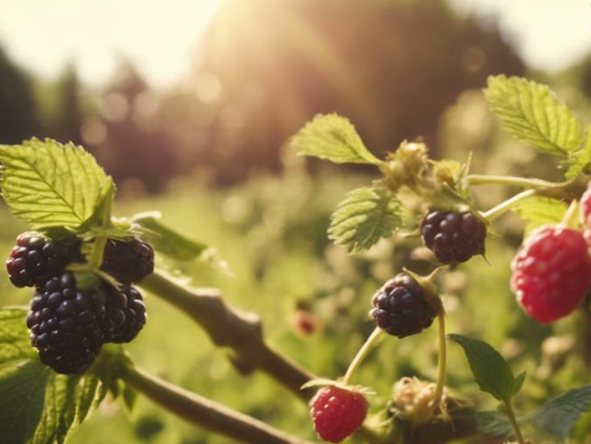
deeper of the green leaf at [51, 183] and point [233, 336] ... Point [233, 336].
straight-line distance the green leaf at [51, 183] to the dark purple blackberry at [67, 324] ... 3.3 cm.
measured depth of the dark purple blackberry at [67, 324] ... 22.4 cm.
point [39, 222] range from camera ... 23.7 cm.
point [54, 266] camera depth ... 23.6 cm.
